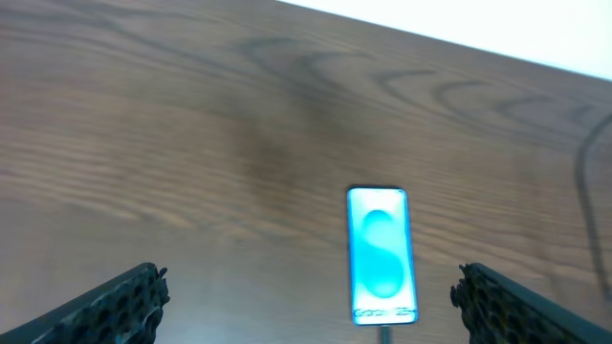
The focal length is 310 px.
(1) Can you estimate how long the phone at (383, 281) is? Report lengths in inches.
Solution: Approximately 6.2 in.
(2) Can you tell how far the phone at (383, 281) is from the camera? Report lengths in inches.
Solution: Approximately 14.0 in.
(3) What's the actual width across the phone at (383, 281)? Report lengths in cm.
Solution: Approximately 7.6 cm.
